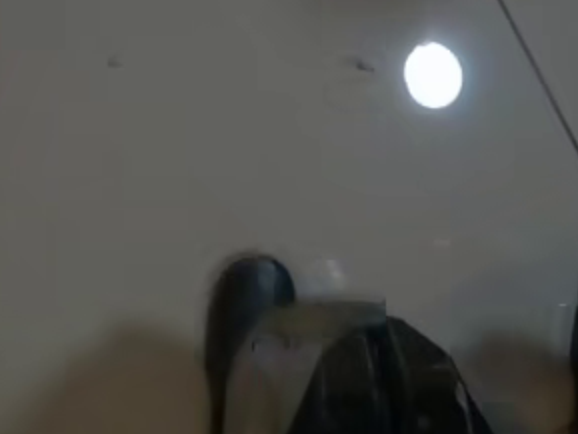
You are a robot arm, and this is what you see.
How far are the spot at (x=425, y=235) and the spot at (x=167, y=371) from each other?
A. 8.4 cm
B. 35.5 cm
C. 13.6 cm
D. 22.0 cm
D.
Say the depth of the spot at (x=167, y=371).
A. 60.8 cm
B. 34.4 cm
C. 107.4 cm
A.
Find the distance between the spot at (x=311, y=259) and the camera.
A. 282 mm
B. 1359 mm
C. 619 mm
C.
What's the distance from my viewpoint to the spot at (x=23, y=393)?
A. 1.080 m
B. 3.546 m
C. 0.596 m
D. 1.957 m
C.
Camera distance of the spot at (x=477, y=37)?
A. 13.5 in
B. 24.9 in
B.
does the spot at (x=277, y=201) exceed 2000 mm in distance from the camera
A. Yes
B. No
B.
